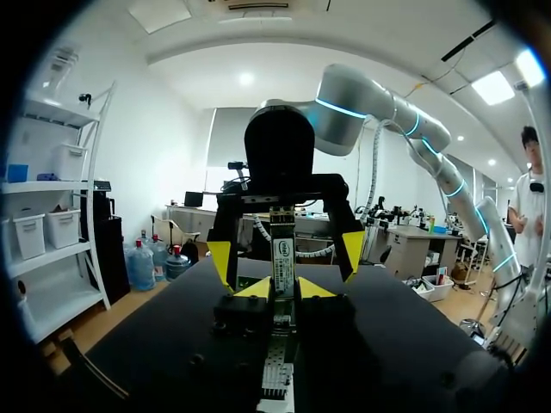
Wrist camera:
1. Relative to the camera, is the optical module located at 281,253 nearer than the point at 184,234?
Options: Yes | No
Yes
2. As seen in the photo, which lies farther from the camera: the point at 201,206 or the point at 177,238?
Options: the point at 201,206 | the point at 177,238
the point at 201,206
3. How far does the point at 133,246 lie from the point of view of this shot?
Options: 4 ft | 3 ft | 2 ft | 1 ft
4 ft
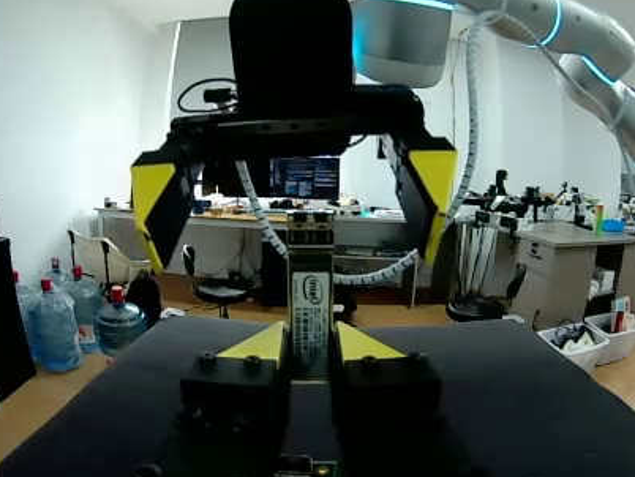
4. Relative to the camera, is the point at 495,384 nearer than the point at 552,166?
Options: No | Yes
Yes
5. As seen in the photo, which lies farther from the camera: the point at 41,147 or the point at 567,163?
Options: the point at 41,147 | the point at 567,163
the point at 567,163
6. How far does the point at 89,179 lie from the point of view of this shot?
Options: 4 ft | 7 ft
7 ft
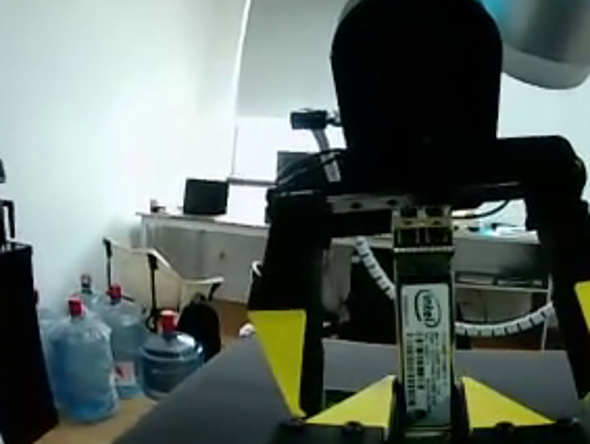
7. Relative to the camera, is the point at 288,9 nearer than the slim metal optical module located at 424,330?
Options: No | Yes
No
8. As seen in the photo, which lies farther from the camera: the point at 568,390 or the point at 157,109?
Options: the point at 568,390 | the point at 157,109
the point at 157,109
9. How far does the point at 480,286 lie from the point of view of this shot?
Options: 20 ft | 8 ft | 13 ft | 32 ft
8 ft
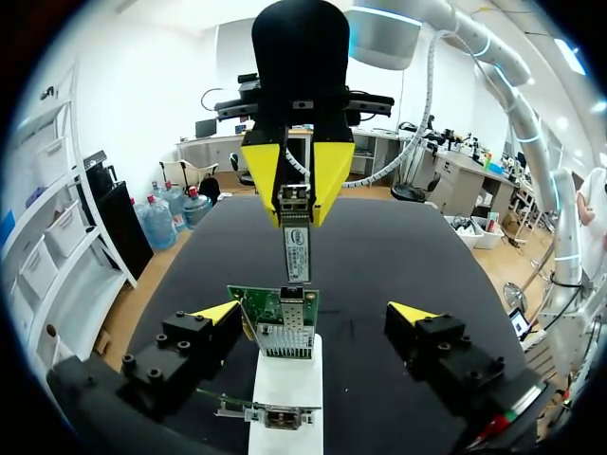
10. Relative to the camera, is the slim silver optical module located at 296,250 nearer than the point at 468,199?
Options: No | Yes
Yes
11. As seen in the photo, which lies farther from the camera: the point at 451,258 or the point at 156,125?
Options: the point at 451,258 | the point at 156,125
the point at 156,125
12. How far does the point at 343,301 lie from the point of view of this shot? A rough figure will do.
1 ft
